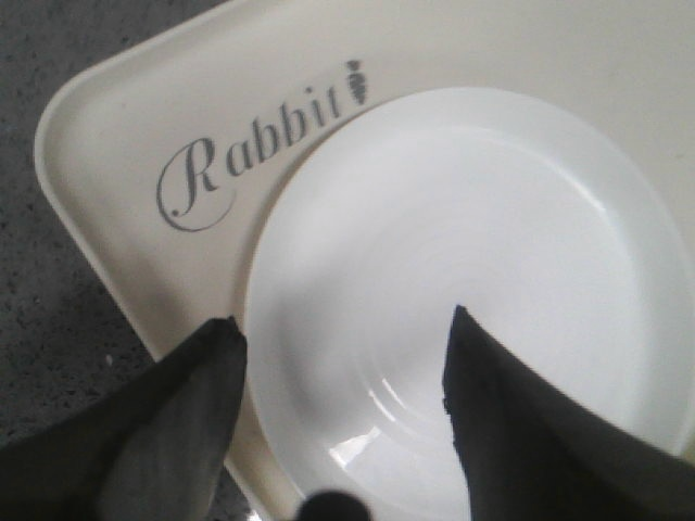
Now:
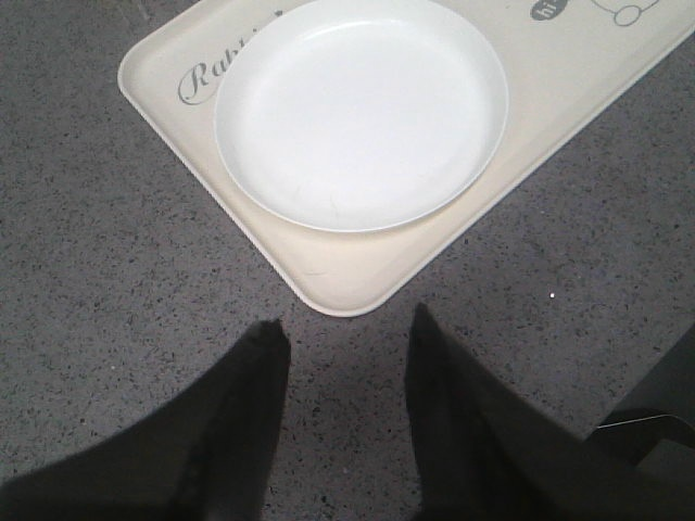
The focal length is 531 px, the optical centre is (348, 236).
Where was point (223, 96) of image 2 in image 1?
[264, 259]
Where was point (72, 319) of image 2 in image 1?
out of view
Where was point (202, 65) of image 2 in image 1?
[207, 144]
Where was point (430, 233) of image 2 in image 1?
out of view
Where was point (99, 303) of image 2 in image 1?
out of view
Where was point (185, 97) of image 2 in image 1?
[170, 210]
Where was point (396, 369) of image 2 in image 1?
out of view
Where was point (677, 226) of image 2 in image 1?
out of view
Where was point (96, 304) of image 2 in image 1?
out of view
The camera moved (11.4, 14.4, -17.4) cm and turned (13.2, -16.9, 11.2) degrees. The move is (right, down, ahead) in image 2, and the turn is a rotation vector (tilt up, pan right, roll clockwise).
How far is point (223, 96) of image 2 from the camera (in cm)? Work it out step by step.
Same point in image 1: (264, 259)
Lens distortion: small
Corrected for the turn = (264, 259) rotated by (-13.2, 16.9, -11.2) degrees = (440, 386)
Disparity in y = 386 - 96 = 290 px
Pixels from centre = 386 - 236 = 150 px
Depth = (focal length * move down - pixels from centre * move ahead) / disparity = (531 * 14.4 - 150 * (-17.4)) / 290 = (7646.4 - (-2610)) / 290 = 10256.4 / 290 = 35.4 cm
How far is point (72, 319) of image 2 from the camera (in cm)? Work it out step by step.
Same point in image 1: out of view, so can't triangulate
Estimated depth ≈ 32.0 cm
